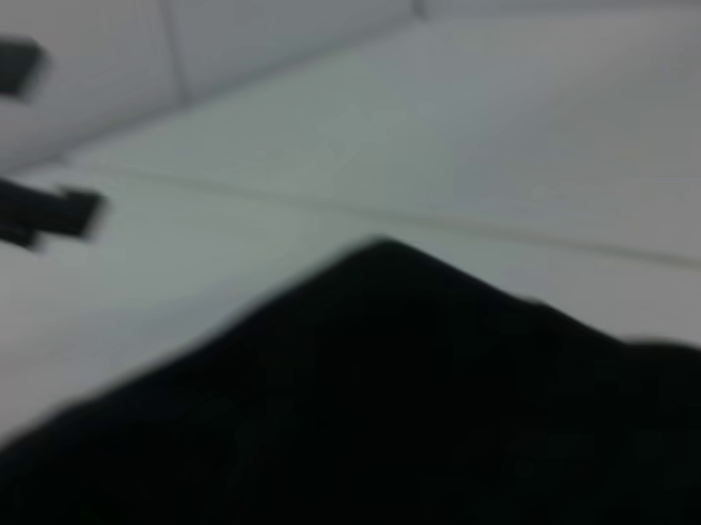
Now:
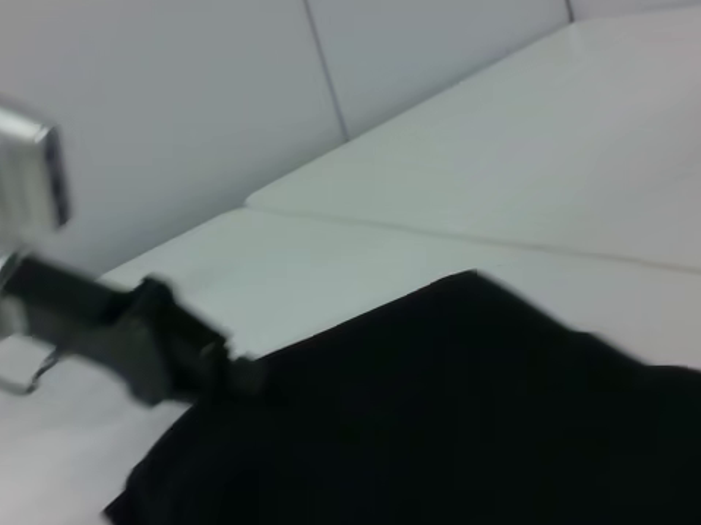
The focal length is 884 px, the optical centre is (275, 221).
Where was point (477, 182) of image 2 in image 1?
[321, 155]
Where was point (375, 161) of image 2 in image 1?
[214, 129]
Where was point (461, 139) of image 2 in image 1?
[306, 115]
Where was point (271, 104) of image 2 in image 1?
[106, 57]
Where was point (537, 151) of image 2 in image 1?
[383, 131]
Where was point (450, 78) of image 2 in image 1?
[298, 58]
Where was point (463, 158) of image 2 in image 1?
[307, 133]
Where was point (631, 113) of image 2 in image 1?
[477, 103]
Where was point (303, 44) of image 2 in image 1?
out of view
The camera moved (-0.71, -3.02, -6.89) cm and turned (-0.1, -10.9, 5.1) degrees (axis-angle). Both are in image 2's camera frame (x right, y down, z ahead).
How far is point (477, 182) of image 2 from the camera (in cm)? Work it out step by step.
In image 1: (321, 155)
Lens distortion: small
Corrected for the turn = (321, 155) rotated by (0.1, 10.9, -5.1) degrees = (487, 140)
Parallax in y = 140 - 182 = -42 px
Pixels from centre = 140 - 221 = -81 px
Depth = (focal length * move down - pixels from centre * move ahead) / parallax = (884 * (-3.02) - (-81) * (-6.89)) / (-42) = (-2669.68 - 558.09) / (-42) = -3227.77 / (-42) = 76.9 cm
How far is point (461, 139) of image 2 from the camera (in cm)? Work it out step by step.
In image 1: (306, 115)
Lens distortion: small
Corrected for the turn = (306, 115) rotated by (0.1, 10.9, -5.1) degrees = (467, 101)
Parallax in y = 101 - 139 = -38 px
Pixels from centre = 101 - 221 = -120 px
Depth = (focal length * move down - pixels from centre * move ahead) / parallax = (884 * (-3.02) - (-120) * (-6.89)) / (-38) = (-2669.68 - 826.8) / (-38) = -3496.48 / (-38) = 92.0 cm
